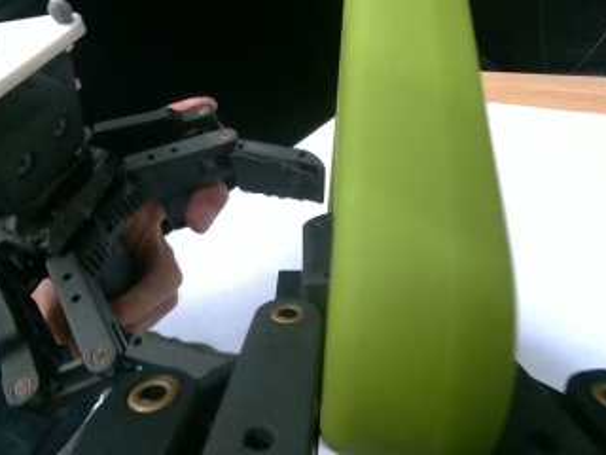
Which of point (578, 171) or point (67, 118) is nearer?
point (67, 118)

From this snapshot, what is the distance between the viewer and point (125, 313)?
0.646ft

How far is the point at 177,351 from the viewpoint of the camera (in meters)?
0.128

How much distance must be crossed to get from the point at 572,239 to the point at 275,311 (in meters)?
0.290

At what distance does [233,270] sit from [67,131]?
0.286 meters

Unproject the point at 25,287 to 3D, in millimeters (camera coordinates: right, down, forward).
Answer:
(-103, 22, 150)

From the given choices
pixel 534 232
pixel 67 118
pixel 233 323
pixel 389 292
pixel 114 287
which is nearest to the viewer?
pixel 389 292

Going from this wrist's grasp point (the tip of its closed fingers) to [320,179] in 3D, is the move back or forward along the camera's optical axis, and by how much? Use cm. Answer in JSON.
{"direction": "forward", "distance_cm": 6.3}

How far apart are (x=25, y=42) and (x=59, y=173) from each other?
0.152ft

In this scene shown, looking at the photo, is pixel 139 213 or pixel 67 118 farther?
pixel 139 213

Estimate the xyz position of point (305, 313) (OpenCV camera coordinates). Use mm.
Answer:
(1, 16, 77)

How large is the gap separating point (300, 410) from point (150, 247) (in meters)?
0.169

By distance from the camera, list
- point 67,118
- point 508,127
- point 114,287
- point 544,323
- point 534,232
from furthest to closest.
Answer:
point 508,127, point 534,232, point 544,323, point 114,287, point 67,118

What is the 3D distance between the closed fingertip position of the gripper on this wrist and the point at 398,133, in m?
0.057

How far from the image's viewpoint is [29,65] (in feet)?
0.410

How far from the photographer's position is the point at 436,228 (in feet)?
0.177

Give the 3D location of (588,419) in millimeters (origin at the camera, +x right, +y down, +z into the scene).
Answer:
(42, 29, 61)

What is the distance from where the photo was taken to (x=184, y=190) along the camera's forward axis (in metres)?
0.186

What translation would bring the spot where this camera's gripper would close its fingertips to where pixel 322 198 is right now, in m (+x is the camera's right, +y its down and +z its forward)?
(0.001, -0.021, 0.071)

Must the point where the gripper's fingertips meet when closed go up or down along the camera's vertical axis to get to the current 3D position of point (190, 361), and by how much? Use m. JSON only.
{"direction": "down", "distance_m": 0.033}

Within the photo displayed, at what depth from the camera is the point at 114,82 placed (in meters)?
0.963

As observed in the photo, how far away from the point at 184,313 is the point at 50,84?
0.299 metres

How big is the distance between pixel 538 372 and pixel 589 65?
61.24 inches

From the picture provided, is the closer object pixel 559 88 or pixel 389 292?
pixel 389 292

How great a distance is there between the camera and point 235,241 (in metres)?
0.464

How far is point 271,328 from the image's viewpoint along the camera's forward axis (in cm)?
7.3

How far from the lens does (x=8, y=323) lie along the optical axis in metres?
0.127
